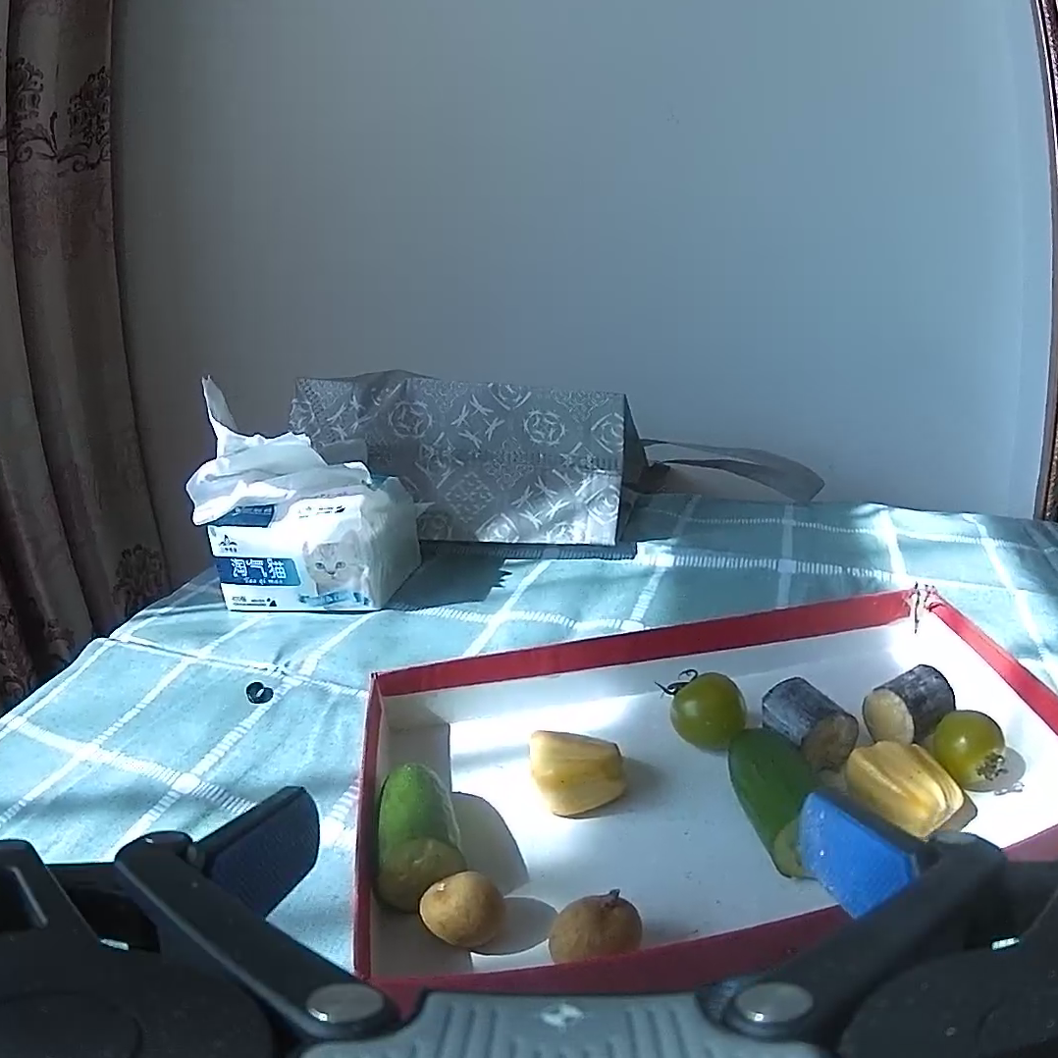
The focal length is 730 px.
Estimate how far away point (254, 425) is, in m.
0.97
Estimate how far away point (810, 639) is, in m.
0.39
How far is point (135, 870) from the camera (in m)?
0.09
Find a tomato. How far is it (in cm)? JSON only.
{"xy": [968, 743], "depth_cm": 28.3}
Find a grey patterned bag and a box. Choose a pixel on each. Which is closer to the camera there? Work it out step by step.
Grey patterned bag: at (510, 463), depth: about 56.4 cm
Box: at (679, 849), depth: about 27.9 cm
Comparison: 27.9 < 56.4
Answer: box
